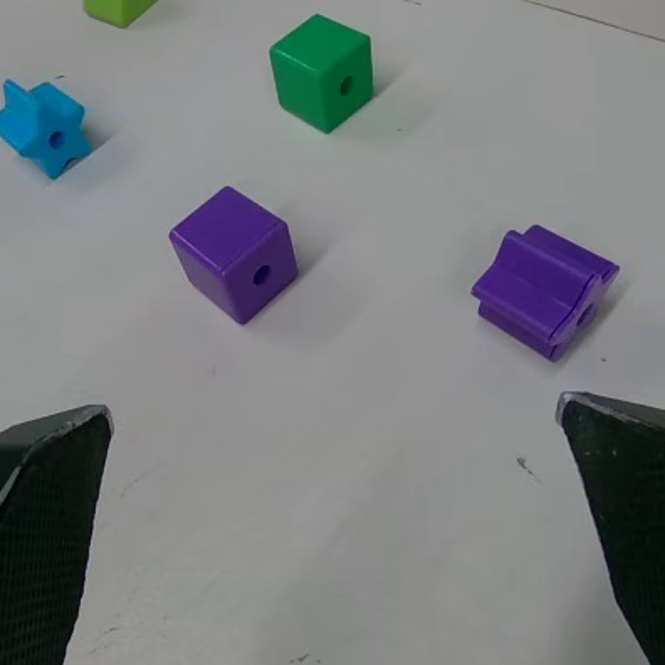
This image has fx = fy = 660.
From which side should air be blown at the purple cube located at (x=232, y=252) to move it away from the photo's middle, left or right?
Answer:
right
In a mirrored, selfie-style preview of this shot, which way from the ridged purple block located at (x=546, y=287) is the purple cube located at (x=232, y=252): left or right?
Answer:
right
